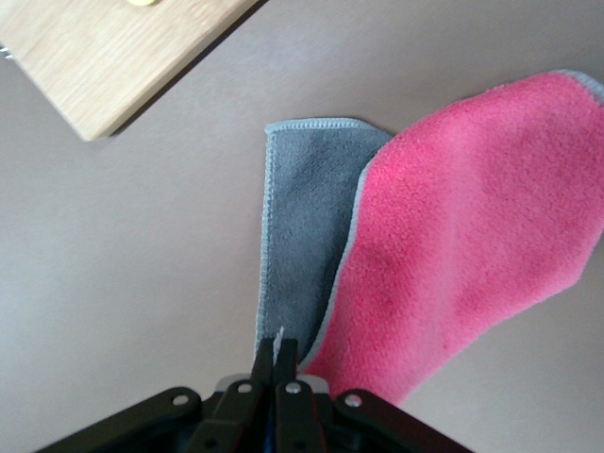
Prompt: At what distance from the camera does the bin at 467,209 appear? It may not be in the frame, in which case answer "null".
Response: null

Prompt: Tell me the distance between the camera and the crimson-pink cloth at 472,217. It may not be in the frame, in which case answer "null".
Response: 172 mm.

